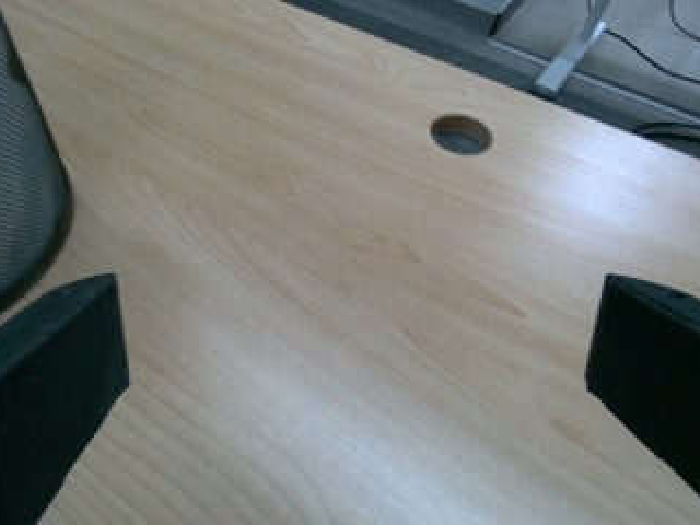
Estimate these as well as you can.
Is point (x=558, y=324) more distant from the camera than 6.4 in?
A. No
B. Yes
B. Yes
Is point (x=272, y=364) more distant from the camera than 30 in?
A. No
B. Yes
A. No
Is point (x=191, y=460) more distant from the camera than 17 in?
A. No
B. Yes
A. No
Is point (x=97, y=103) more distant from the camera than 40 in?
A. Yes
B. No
B. No
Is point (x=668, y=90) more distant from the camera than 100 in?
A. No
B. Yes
A. No
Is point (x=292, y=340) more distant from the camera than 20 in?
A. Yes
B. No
B. No
